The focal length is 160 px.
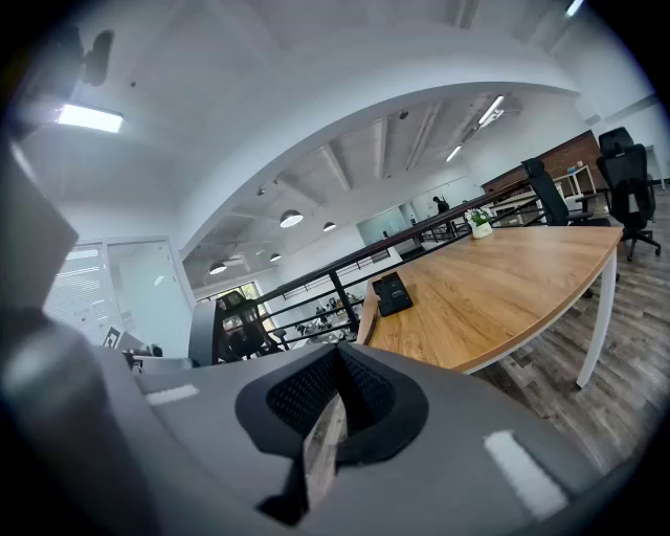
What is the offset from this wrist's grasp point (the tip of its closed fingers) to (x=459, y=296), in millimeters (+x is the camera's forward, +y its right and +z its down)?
(322, 391, 47)

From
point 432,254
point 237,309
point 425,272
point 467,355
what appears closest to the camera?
point 467,355

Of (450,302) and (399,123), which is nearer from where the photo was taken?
(450,302)

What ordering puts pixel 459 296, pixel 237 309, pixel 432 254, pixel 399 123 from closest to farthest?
pixel 459 296, pixel 432 254, pixel 237 309, pixel 399 123

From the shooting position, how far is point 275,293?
62.10 inches

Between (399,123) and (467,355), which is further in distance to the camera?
(399,123)

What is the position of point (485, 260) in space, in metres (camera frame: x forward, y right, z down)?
(0.539, 0.634, -0.022)

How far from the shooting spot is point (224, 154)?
148.9cm

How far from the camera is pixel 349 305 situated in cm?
141.9

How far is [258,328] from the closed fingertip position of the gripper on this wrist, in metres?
1.697

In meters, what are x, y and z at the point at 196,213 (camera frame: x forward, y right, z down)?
(1.717, -1.980, -0.730)

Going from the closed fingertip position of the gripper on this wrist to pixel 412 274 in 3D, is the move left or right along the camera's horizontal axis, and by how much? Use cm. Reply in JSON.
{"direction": "right", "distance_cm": 42.8}

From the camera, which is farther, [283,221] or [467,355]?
[283,221]

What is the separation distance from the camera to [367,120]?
1.262 metres

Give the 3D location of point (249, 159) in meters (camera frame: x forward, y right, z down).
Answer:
(1.416, -0.970, -1.159)

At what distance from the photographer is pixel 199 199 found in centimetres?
168.1

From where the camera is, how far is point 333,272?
4.696 feet

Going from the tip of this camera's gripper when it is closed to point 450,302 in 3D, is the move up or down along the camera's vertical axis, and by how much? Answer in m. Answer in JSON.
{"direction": "down", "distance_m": 0.062}

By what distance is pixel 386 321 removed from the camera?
50.9 cm

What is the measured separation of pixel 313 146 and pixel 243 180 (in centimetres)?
83.9

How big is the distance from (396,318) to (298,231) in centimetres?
621.1

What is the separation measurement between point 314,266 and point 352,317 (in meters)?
4.975

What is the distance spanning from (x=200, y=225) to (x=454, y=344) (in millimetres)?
2639

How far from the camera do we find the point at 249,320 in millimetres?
1456

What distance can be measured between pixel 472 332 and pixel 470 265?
43.8cm

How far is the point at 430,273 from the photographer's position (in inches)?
28.69

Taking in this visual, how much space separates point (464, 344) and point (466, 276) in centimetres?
36.3
